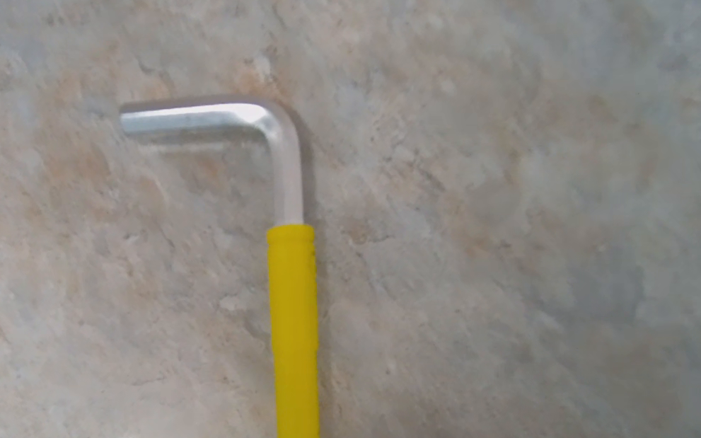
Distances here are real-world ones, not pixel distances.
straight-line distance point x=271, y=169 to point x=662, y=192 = 3.1 inches
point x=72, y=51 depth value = 4.2 inches
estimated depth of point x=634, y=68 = 4.3 inches
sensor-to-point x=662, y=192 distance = 4.1 inches
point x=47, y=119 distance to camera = 4.0 inches
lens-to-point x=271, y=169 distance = 4.0 inches
